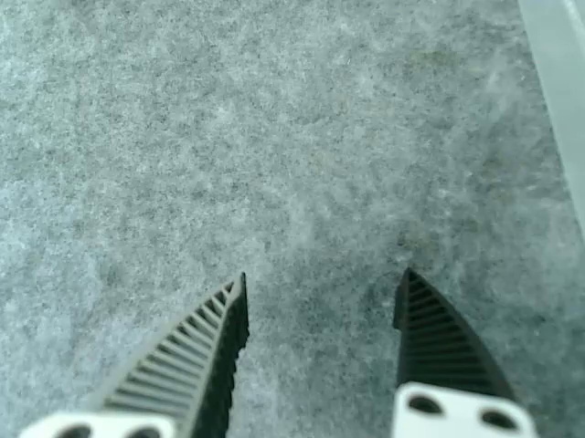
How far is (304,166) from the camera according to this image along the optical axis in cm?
14.8

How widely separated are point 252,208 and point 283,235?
1.5 cm

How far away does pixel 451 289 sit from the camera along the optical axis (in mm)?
133

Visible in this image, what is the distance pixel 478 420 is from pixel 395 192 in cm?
8.6

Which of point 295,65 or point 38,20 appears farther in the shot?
point 38,20

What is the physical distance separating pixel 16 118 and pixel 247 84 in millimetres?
100

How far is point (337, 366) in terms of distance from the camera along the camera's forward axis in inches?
5.30

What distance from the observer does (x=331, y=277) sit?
140 mm

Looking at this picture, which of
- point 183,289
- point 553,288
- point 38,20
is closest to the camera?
point 553,288

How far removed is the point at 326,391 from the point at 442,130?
96mm

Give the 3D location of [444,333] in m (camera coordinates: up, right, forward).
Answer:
(-0.025, 0.034, 0.092)

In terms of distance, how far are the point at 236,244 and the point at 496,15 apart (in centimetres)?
12.3

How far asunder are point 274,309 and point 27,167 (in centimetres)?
11.7

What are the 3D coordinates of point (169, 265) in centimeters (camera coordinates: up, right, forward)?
(-1.6, -4.4, 15.1)

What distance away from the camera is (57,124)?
0.169m

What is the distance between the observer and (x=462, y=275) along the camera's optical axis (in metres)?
0.133

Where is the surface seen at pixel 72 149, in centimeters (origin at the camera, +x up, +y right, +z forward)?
(2.9, -8.7, 16.6)

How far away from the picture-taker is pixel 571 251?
0.128 meters

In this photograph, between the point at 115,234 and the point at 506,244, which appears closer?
the point at 506,244

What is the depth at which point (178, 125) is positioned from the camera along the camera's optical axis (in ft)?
0.524

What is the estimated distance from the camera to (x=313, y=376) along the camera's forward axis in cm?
13.5

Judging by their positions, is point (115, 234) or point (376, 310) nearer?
point (376, 310)

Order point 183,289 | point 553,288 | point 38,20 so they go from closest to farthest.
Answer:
point 553,288 → point 183,289 → point 38,20
